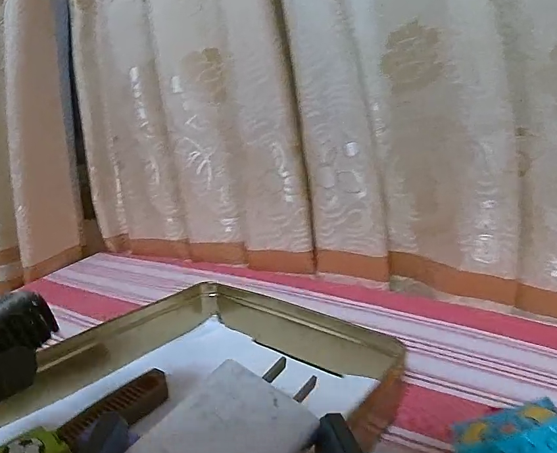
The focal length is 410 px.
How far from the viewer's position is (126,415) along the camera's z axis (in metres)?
0.224

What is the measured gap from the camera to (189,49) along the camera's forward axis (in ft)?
1.602

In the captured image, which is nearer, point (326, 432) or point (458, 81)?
point (326, 432)

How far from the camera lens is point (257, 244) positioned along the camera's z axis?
1.700 feet

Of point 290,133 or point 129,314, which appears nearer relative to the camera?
point 129,314

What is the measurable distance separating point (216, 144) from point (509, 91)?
35.5cm

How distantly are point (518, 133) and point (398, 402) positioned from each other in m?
0.303

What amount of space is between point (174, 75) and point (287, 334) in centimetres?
37.3

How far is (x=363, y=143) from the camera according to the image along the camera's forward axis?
42.1 centimetres

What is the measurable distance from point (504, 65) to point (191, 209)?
433 millimetres

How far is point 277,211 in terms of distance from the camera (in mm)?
491

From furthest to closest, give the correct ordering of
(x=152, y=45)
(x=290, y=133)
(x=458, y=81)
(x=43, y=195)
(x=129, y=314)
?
(x=43, y=195) > (x=152, y=45) > (x=290, y=133) > (x=458, y=81) > (x=129, y=314)

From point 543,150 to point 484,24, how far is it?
0.135 meters

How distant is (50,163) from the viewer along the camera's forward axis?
0.559m

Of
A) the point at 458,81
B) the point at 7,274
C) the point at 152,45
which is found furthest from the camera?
the point at 7,274

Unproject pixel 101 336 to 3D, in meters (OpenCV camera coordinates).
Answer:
(-0.133, 0.080, 0.275)

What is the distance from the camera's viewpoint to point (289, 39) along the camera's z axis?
0.421m

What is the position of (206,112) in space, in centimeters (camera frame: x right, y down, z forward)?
(-8.8, -15.1, 50.7)

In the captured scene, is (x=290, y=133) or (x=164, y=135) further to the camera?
(x=164, y=135)

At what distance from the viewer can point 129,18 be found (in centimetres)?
49.1

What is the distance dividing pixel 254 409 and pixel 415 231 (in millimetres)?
381

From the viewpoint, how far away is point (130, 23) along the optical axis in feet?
1.623

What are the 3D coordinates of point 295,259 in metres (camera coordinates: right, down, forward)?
(0.021, 0.040, 0.498)
